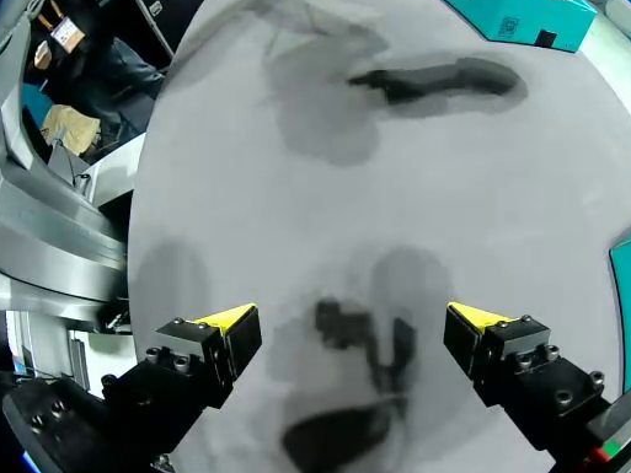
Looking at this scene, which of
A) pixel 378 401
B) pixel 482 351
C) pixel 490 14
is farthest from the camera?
pixel 490 14

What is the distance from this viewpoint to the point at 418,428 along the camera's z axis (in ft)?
0.591

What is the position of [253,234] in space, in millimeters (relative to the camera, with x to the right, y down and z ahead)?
(-63, -2, 262)

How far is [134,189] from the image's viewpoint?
321 mm

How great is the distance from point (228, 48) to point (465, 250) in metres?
0.512

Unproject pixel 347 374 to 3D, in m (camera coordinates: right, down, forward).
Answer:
(0.025, 0.124, 0.210)

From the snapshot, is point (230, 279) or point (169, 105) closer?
point (230, 279)

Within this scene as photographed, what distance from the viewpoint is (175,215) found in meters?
0.290

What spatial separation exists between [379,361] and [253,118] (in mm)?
312

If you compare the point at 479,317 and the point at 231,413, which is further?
the point at 231,413

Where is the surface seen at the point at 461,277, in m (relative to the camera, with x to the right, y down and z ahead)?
(0.133, 0.040, 0.211)

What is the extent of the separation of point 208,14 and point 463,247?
2.645 feet

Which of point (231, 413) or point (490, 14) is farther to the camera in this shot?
point (490, 14)

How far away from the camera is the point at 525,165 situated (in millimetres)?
221

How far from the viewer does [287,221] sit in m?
0.259

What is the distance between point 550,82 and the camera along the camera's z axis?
9.39 inches

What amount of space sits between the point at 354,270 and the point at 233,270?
0.400 ft

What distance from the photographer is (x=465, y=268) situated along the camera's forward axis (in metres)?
0.212

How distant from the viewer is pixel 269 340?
9.09 inches

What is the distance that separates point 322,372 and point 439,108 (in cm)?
31.8

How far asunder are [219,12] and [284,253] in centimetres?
67.2

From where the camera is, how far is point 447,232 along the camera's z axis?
0.737 ft

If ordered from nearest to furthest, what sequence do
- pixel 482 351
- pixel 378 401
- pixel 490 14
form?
pixel 482 351 → pixel 378 401 → pixel 490 14
